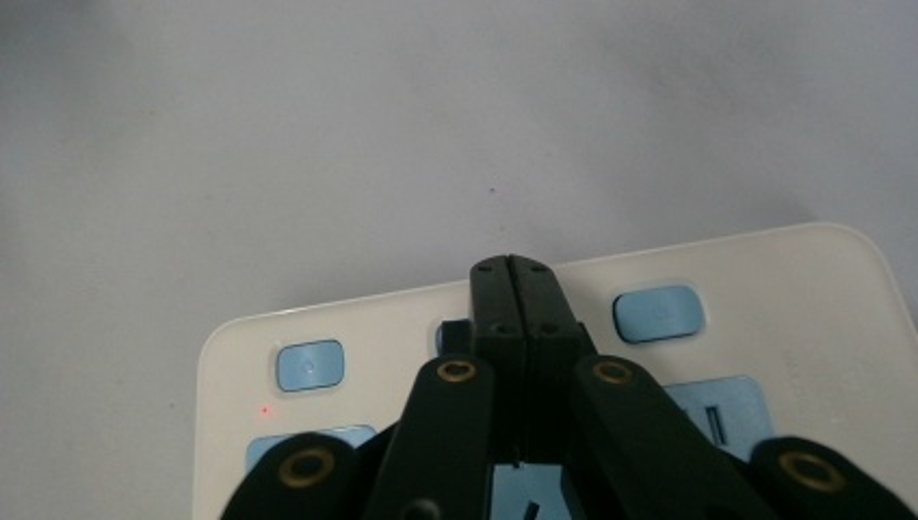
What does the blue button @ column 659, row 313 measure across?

Probably around 12 mm.

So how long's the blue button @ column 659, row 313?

It measures roughly 18 mm.

